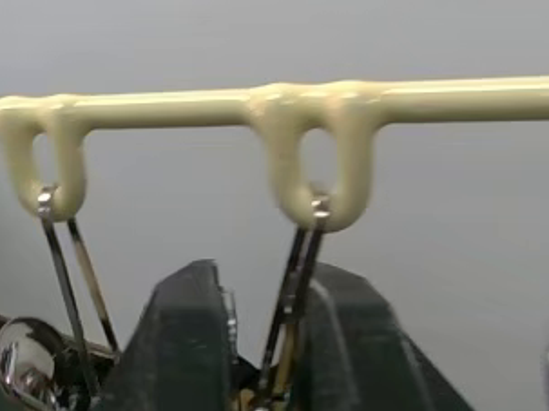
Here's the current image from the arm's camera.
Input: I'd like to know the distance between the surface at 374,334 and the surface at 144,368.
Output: 26 millimeters
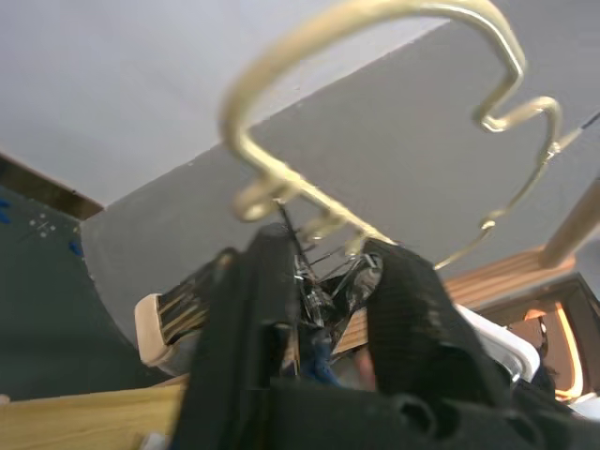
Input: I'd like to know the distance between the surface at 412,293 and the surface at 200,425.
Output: 46 millimeters
